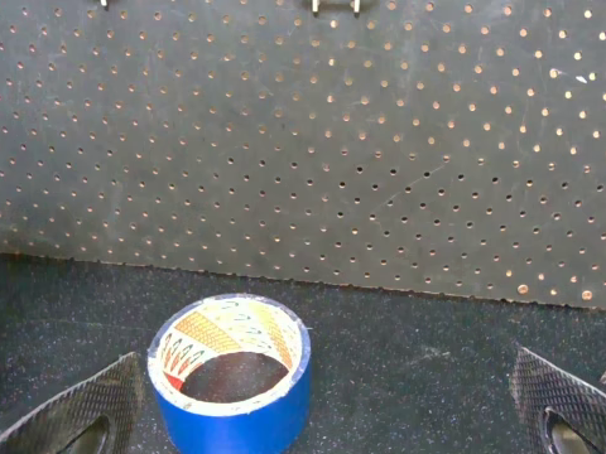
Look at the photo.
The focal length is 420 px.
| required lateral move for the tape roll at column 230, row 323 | Left. |
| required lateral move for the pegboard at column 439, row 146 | Right. |
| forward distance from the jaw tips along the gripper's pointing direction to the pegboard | 22.5 cm. |
